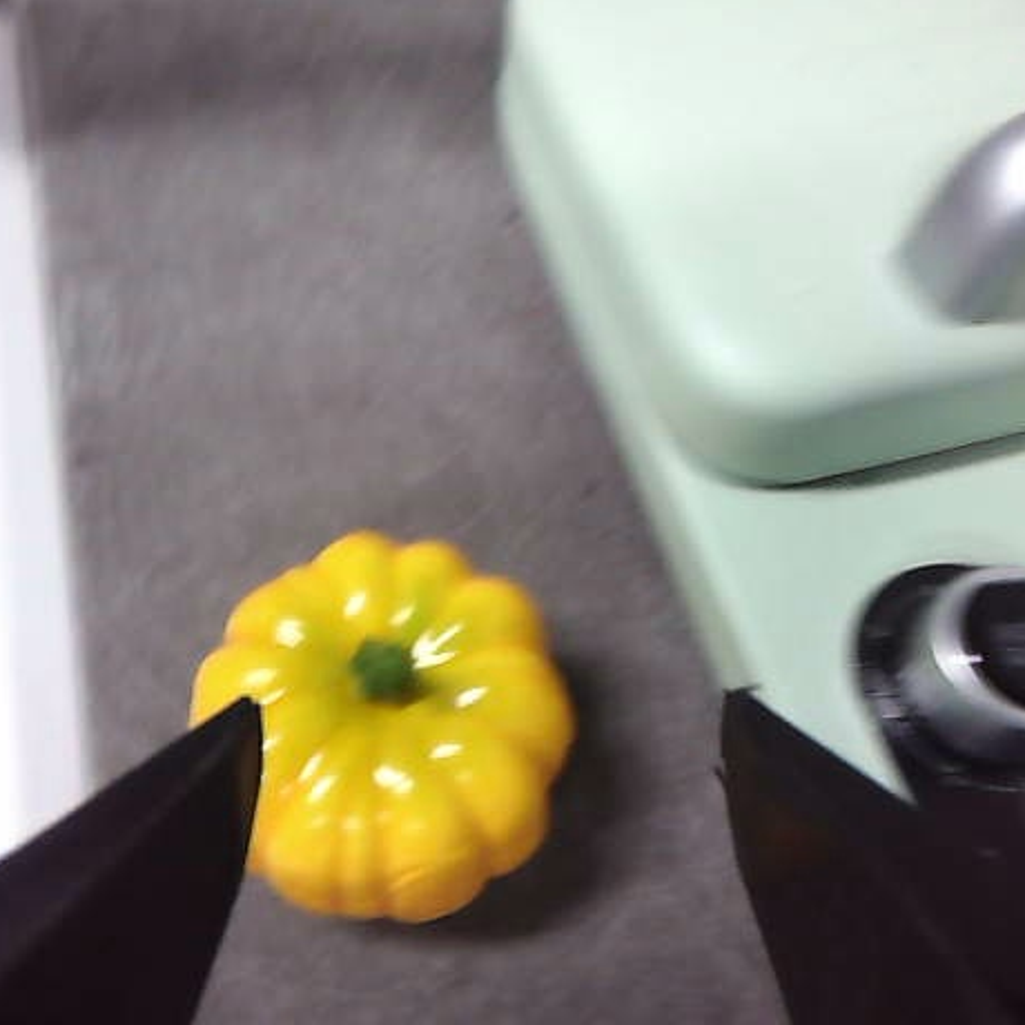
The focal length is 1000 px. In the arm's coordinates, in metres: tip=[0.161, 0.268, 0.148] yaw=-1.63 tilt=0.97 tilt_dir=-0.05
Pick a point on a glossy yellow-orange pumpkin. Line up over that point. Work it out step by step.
Glossy yellow-orange pumpkin: pixel (399, 674)
Where the gripper would land: (494, 934)
Error right in the picture ≈ -0.019 m
Error up in the picture ≈ 0.037 m
Picture right, in the arm's axes = (cos(yaw), sin(yaw)) = (cos(-1.63), sin(-1.63)) = (-0.059, -0.998)
Picture up, in the arm's axes = (-sin(yaw), cos(yaw)) = (0.998, -0.059)
Move = error right · picture right + error up · picture up = -0.019 · (-0.059, -0.998) + 0.037 · (0.998, -0.059) = (0.038, 0.017) m
Goal = tip + move = (0.161, 0.268) + (0.038, 0.017) = (0.199, 0.285) m
Length of the move = √(0.038² + 0.017²) = 0.042 m
Lined up already (within 0.02 m)? 0.042 ≥ 0.02, so no
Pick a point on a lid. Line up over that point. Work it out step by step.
Lid: pixel (856, 277)
Where the gripper would land: (494, 934)
Error right in the picture ≈ 0.075 m
Error up in the picture ≈ 0.110 m
Picture right, in the arm's axes = (cos(yaw), sin(yaw)) = (cos(-1.63), sin(-1.63)) = (-0.059, -0.998)
Picture up, in the arm's axes = (-sin(yaw), cos(yaw)) = (0.998, -0.059)
Move = error right · picture right + error up · picture up = 0.075 · (-0.059, -0.998) + 0.110 · (0.998, -0.059) = (0.105, -0.081) m
Goal = tip + move = (0.161, 0.268) + (0.105, -0.081) = (0.266, 0.187) m
Length of the move = √(0.105² + (-0.081)²) = 0.133 m
Lined up already (within 0.02 m)? 0.133 ≥ 0.02, so no
